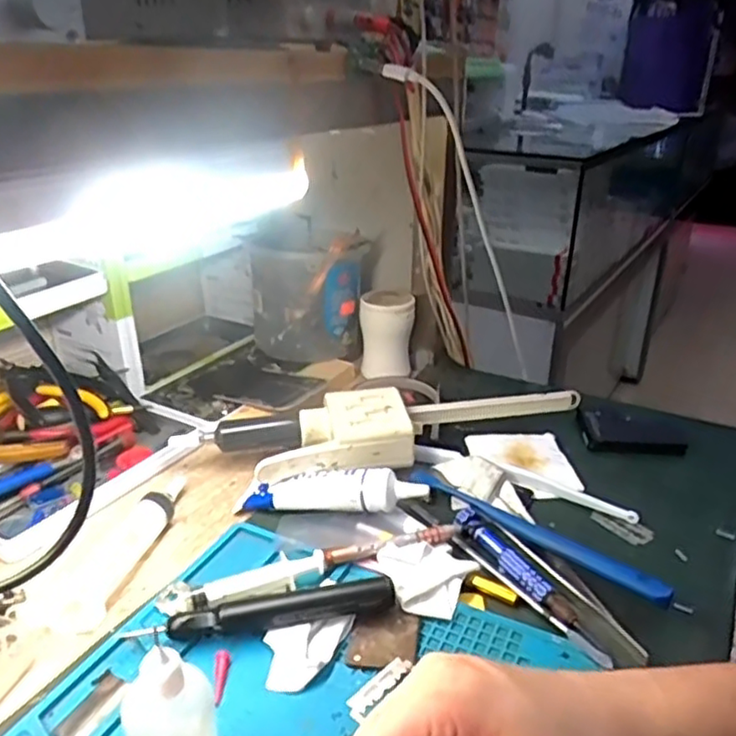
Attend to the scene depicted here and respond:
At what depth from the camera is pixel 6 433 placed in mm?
525

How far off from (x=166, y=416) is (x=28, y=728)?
0.975ft

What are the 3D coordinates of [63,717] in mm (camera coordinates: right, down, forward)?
(-149, 171, 324)

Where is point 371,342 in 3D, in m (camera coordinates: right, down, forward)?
(0.004, -0.026, 0.671)

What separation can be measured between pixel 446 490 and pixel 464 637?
0.404ft

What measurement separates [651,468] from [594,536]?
105mm

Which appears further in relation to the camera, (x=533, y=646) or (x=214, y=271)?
(x=214, y=271)

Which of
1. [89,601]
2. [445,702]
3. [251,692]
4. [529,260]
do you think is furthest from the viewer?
[529,260]

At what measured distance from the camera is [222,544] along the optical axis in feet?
1.44

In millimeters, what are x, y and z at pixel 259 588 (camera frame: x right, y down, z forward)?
(-64, 130, 390)

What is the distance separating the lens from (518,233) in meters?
1.41

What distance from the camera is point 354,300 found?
679mm

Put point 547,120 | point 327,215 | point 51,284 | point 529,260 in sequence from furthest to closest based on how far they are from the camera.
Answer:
point 547,120
point 529,260
point 327,215
point 51,284

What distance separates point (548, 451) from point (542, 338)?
832mm

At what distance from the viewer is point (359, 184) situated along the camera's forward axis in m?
0.72

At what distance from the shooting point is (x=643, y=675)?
11.14 inches

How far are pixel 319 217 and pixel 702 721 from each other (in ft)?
1.96

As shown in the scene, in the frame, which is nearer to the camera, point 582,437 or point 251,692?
point 251,692

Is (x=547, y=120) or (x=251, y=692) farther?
(x=547, y=120)

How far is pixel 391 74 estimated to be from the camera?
445 mm

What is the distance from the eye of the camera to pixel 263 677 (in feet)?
1.14

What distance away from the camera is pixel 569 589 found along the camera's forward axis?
15.86 inches

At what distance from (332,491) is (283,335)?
24.4cm
